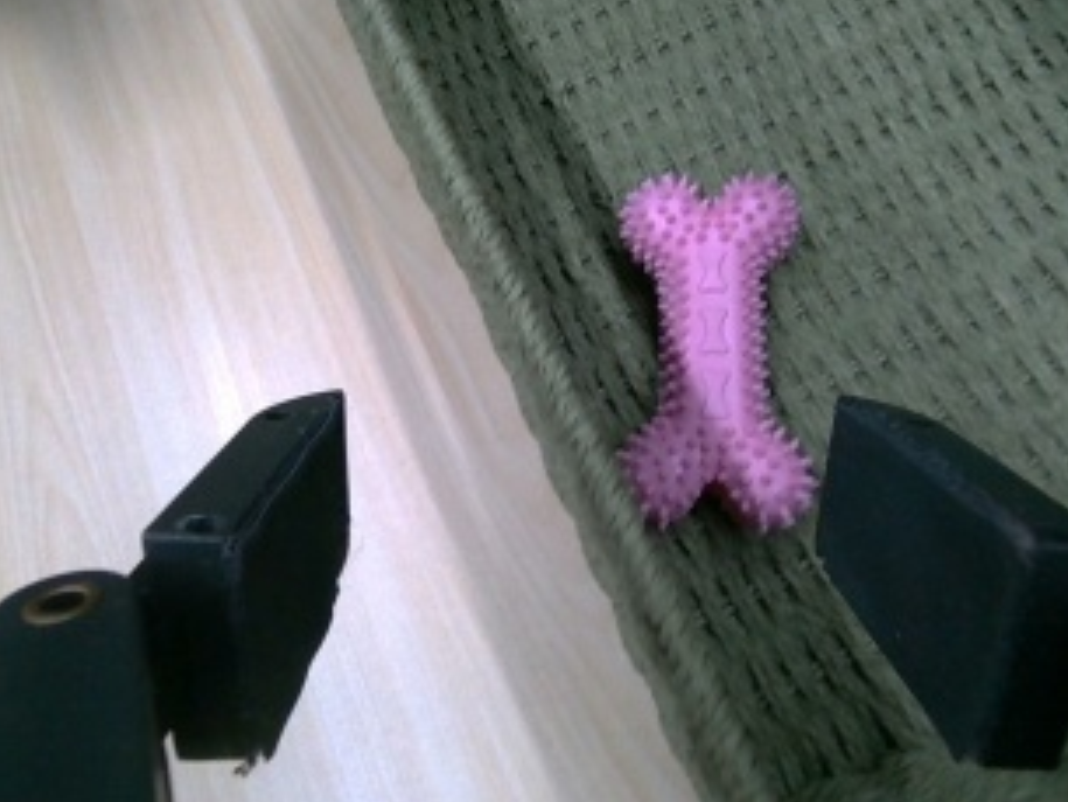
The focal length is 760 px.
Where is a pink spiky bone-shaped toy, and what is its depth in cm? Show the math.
Position in the image: (716, 351)
Opposite edges: (717, 197), (717, 492)
Size in the image = 492 - 197 = 295 px
Actual size ≈ 9.5 cm
Depth = focal length * actual size / size in the image = 760 * 9.5 / 295 = 24.5 cm
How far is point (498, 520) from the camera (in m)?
0.26
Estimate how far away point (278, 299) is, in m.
0.29
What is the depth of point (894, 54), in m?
0.28
